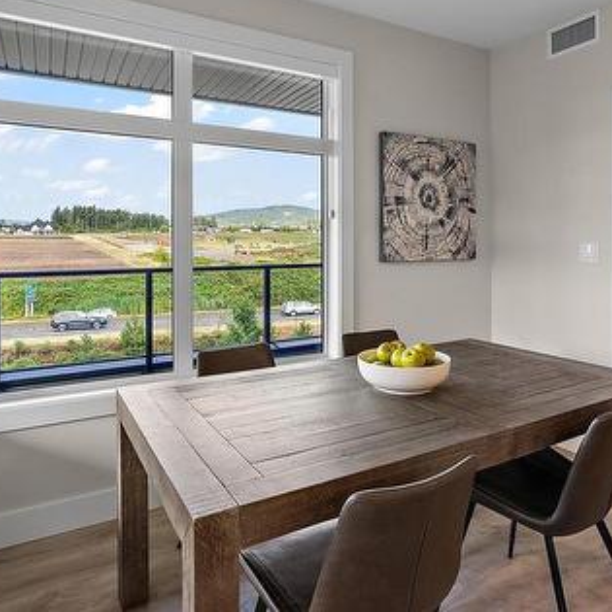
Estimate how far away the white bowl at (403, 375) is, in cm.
174.9
